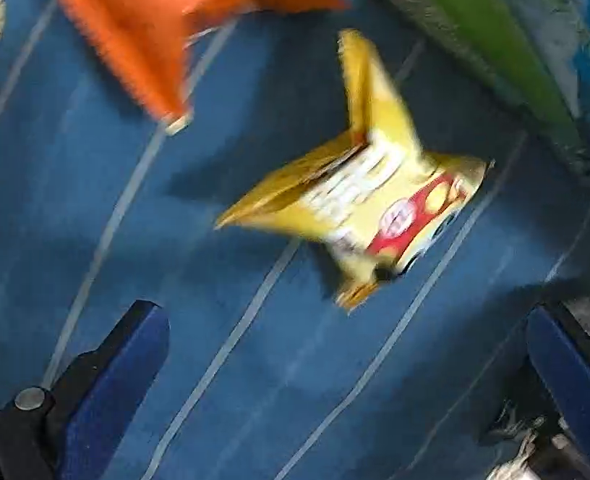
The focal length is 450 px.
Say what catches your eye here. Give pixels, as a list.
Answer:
- yellow snack packet (366, 203)

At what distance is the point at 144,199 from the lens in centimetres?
22.7

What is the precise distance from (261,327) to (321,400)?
7.7 centimetres

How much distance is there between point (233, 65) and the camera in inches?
8.26

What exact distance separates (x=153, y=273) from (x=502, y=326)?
246 mm

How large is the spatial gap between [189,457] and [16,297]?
167 millimetres

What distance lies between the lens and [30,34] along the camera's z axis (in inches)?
7.17

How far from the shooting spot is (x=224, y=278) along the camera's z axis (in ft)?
0.828

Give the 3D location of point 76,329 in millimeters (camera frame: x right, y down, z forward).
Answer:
(-136, 59, 247)

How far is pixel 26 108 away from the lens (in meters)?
0.197

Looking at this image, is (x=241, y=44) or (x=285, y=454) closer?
(x=241, y=44)

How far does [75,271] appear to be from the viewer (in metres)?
0.235

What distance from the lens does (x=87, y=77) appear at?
197 mm

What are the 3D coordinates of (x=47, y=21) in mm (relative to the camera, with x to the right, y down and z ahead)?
(-133, -106, 182)

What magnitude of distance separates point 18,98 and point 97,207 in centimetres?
7.5

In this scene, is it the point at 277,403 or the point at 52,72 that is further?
the point at 277,403

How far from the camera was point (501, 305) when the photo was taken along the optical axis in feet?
0.967
